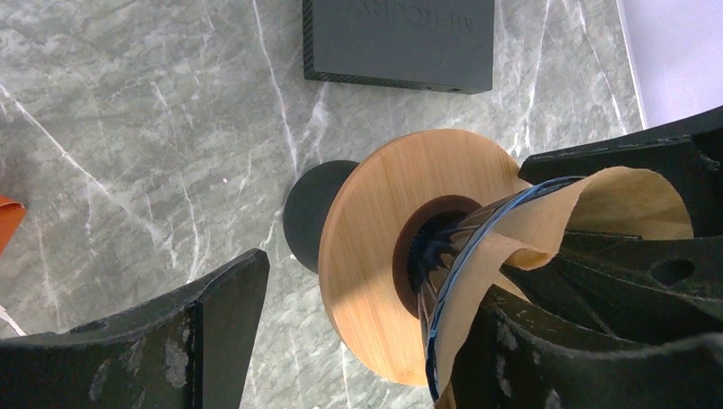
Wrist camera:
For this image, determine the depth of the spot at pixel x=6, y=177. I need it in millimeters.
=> 222 mm
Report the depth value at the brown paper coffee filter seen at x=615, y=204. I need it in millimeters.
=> 122 mm
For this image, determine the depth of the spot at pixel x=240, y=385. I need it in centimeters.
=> 12.0 cm
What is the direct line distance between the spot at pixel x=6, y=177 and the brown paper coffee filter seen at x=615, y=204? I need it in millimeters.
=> 301 mm
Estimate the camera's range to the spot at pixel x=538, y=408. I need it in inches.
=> 2.4 in
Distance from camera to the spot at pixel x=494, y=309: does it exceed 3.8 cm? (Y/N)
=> Y
